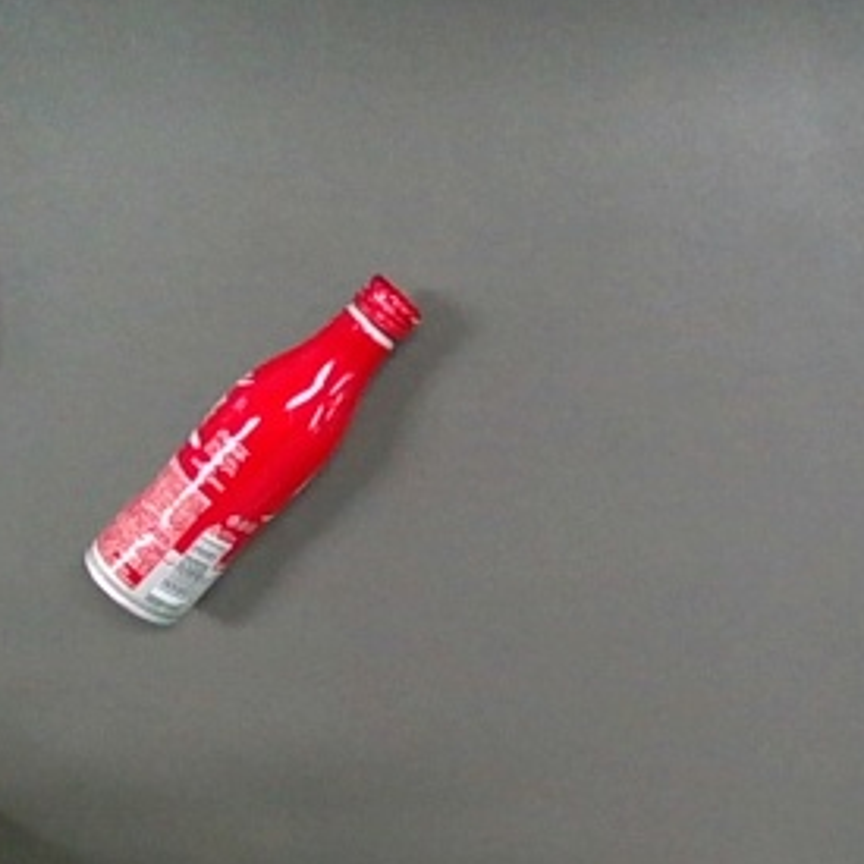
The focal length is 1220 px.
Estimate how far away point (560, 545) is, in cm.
58.6
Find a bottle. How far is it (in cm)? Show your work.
Pixel: (278, 422)
Opposite edges: (116, 598), (402, 294)
Span in the image = √((402 − 116)² + (598 − 294)²) = 417 px
Real span ≈ 18.3 cm
Depth = focal length × real span / span in the image = 1220 × 18.3 / 417 = 53.5 cm
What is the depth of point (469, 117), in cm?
55.9
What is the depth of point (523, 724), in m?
0.60
